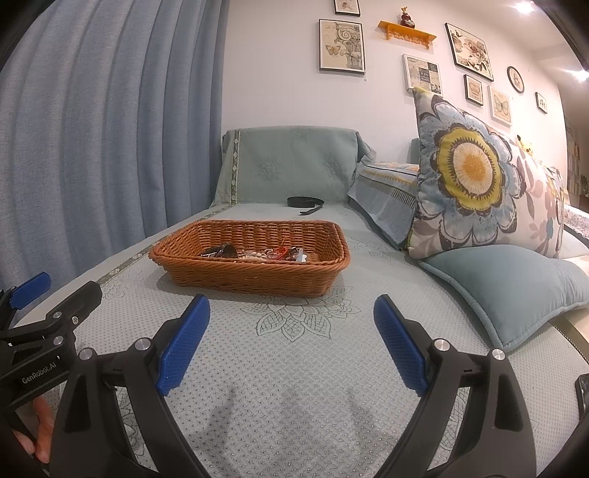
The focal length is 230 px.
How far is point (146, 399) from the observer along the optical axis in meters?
0.041

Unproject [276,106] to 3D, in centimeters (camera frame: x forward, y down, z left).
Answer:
(125.0, -83.0, 10.4)

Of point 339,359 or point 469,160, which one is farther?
point 469,160

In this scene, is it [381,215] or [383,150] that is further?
[383,150]

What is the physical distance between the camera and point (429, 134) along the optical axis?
1.198 feet

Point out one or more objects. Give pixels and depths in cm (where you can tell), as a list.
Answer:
- flowered cushion (475, 180): 32.1 cm
- plain blue cushion (515, 283)

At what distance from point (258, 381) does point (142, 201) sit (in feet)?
2.690

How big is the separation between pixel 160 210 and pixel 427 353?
93.3 cm

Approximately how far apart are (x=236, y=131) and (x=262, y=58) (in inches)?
22.75

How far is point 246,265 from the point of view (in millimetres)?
261

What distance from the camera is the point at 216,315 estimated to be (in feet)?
0.837

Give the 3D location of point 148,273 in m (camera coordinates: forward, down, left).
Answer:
(0.351, 0.063, 0.263)

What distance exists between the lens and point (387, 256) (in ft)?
1.532

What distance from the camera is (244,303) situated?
11.19 inches

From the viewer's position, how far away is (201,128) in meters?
1.083

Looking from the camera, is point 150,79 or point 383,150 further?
point 383,150

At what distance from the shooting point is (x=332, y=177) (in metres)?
1.170

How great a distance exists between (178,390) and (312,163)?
118.0 cm
